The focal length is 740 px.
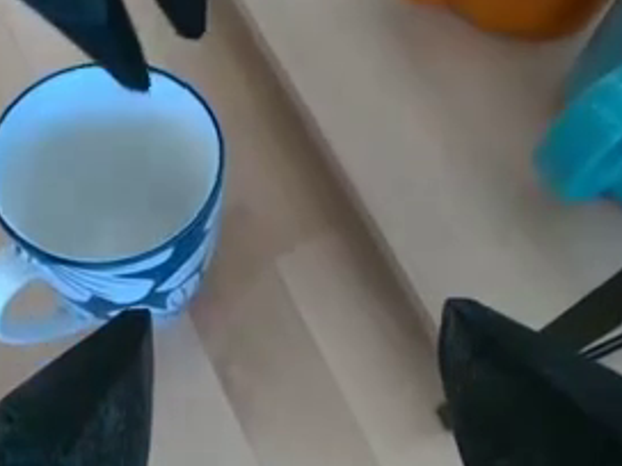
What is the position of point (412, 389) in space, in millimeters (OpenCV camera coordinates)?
(44, 70, 342)

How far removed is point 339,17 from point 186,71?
89 mm

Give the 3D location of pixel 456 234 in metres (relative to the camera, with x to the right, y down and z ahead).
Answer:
(0.061, 0.000, 0.330)

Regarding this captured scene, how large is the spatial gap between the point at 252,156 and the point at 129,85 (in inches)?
5.42

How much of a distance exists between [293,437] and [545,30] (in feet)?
0.747

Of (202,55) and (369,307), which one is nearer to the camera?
(369,307)

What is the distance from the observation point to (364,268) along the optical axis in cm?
36.6

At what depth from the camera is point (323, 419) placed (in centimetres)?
33.1

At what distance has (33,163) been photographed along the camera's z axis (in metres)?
0.258

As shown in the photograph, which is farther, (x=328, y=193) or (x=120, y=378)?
(x=328, y=193)

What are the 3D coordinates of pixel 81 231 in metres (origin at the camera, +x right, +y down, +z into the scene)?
(-0.083, 0.000, 0.259)

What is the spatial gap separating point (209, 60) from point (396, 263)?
16.7 centimetres

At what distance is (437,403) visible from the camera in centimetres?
34.0

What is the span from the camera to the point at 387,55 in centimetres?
37.0

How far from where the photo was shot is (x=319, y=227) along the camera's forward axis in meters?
0.372

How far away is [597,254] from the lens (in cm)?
33.3

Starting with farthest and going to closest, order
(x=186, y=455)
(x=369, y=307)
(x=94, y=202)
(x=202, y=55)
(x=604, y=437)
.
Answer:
(x=202, y=55) > (x=369, y=307) > (x=186, y=455) > (x=94, y=202) > (x=604, y=437)

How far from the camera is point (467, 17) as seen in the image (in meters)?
0.378

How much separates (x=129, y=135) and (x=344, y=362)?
145 mm

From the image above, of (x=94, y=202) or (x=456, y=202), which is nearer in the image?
(x=94, y=202)

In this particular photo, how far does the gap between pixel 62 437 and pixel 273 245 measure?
0.982 feet

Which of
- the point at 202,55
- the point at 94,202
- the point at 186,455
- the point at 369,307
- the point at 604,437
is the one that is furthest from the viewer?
the point at 202,55

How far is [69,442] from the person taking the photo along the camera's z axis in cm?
6.5
